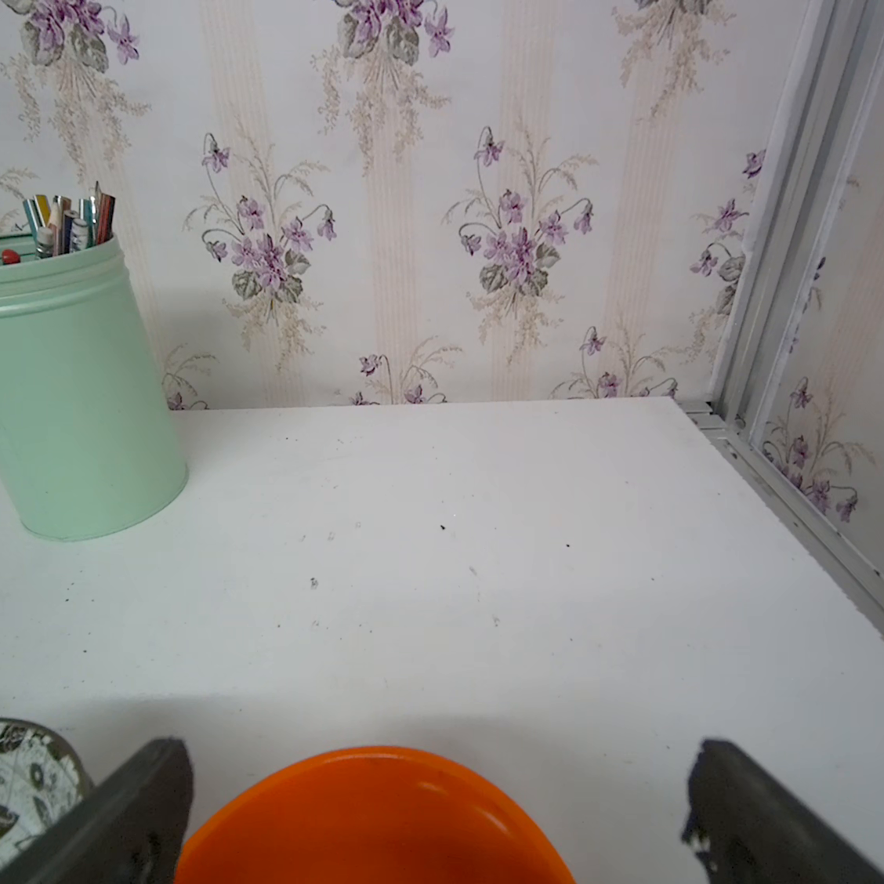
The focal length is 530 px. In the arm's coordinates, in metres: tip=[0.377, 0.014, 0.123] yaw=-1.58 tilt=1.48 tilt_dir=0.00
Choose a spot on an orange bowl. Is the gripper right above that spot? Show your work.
Orange bowl: at (381, 856)
Going straight down, the gripper lands: below the picture
Offset right in the picture ~ -0.015 m
Offset up in the picture ~ 0.022 m
Picture right, in the arm's axes = (cos(yaw), sin(yaw)) = (cos(-1.58), sin(-1.58)) = (-0.009, -1.000)
Picture up, in the arm's axes = (-sin(yaw), cos(yaw)) = (1.000, -0.009)
Move = offset right * picture right + offset up * picture up = -0.015 * (-0.009, -1.000) + 0.022 * (1.000, -0.009) = (0.022, 0.015) m
Target = tip + move = (0.377, 0.014) + (0.022, 0.015) = (0.399, 0.029) m
Distance to move = sqrt(0.022**2 + 0.015**2) = 0.027 m
Lined up (within 0.02 m)? 0.027 >= 0.02, so no
